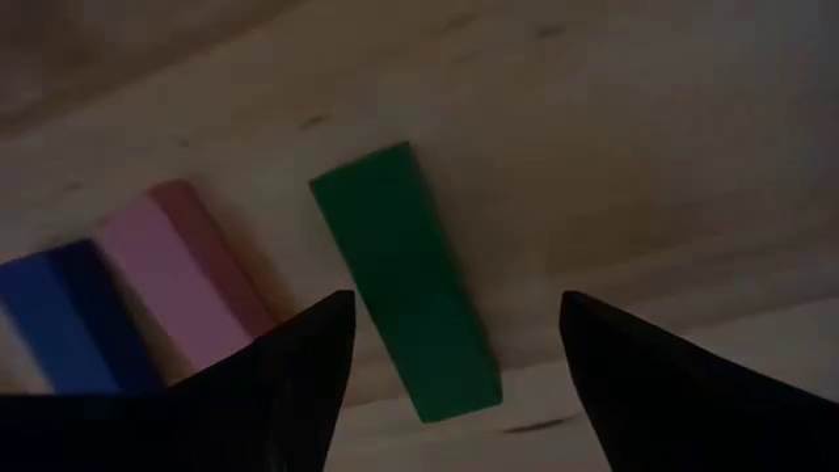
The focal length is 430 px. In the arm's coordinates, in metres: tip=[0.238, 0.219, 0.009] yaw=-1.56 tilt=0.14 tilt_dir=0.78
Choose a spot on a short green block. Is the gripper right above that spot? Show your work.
Short green block: at (404, 282)
Where the gripper would land: (461, 309)
Error right in the image: about -0.016 m
Error up in the image: about 0.007 m
Image right, in the arm's axes = (cos(yaw), sin(yaw)) = (cos(-1.56), sin(-1.56)) = (0.011, -1.000)
Image up, in the arm's axes = (-sin(yaw), cos(yaw)) = (1.000, 0.011)
Move = error right * image right + error up * image up = -0.016 * (0.011, -1.000) + 0.007 * (1.000, 0.011) = (0.007, 0.016) m
Target = tip + move = (0.238, 0.219) + (0.007, 0.016) = (0.245, 0.235) m
Distance to move = sqrt(0.007^2 + 0.016^2) = 0.017 m
Lined up (within 0.02 m)? 0.017 < 0.02, so yes
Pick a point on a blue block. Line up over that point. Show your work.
Blue block: at (53, 315)
Where the gripper would land: (461, 309)
Error right in the image: about -0.124 m
Error up in the image: about -0.008 m
Image right, in the arm's axes = (cos(yaw), sin(yaw)) = (cos(-1.56), sin(-1.56)) = (0.011, -1.000)
Image up, in the arm's axes = (-sin(yaw), cos(yaw)) = (1.000, 0.011)
Move = error right * image right + error up * image up = -0.124 * (0.011, -1.000) + (-0.008) * (1.000, 0.011) = (-0.009, 0.124) m
Target = tip + move = (0.238, 0.219) + (-0.009, 0.124) = (0.229, 0.343) m
Distance to move = sqrt((-0.009)^2 + 0.124^2) = 0.124 m
Lined up before the move (within 0.02 m)? 0.124 >= 0.02, so no
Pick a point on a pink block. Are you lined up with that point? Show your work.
Pink block: at (194, 282)
Where the gripper would land: (461, 309)
Error right in the image: about -0.079 m
Error up in the image: about 0.004 m
Image right, in the arm's axes = (cos(yaw), sin(yaw)) = (cos(-1.56), sin(-1.56)) = (0.011, -1.000)
Image up, in the arm's axes = (-sin(yaw), cos(yaw)) = (1.000, 0.011)
Move = error right * image right + error up * image up = -0.079 * (0.011, -1.000) + 0.004 * (1.000, 0.011) = (0.003, 0.079) m
Target = tip + move = (0.238, 0.219) + (0.003, 0.079) = (0.241, 0.298) m
Distance to move = sqrt(0.003^2 + 0.079^2) = 0.079 m
Lined up (within 0.02 m)? 0.079 >= 0.02, so no
